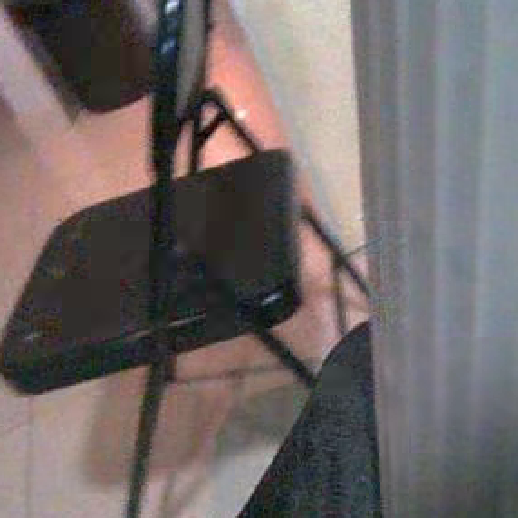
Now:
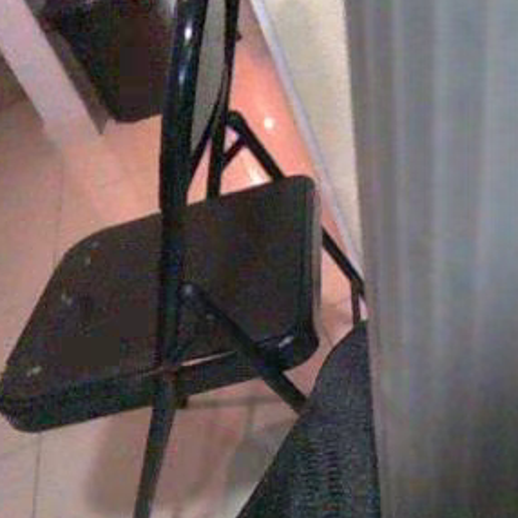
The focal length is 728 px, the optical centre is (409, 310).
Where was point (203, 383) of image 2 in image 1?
[195, 338]
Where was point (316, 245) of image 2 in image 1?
[295, 214]
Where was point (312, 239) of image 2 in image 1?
[291, 208]
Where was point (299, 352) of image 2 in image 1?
[282, 310]
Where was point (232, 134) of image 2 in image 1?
[211, 112]
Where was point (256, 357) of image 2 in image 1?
[243, 314]
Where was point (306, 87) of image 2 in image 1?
[281, 67]
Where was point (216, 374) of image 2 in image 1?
[207, 330]
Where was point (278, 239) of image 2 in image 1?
[260, 207]
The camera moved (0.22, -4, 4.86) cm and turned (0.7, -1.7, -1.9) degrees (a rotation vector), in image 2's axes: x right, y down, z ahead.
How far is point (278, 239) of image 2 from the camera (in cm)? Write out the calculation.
Same point in image 1: (260, 207)
Lens distortion: small
Without the rotation = (260, 207) rotated by (-0.7, 1.7, 1.9) degrees = (286, 212)
Parallax in y = 212 − 239 = -27 px
Pixels from centre = 212 − 310 = -98 px
Depth = (focal length × move down − pixels from centre × move ahead) ÷ parallax = (728 × (-4) − (-98) × 4.86) ÷ (-27) = (-2912 − (-476.28)) ÷ (-27) = -2435.72 ÷ (-27) = 90.2 cm
